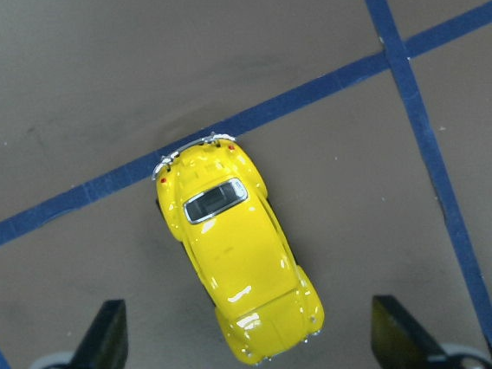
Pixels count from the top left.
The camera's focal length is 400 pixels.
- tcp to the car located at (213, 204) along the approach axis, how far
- Approximately 0.8 cm.
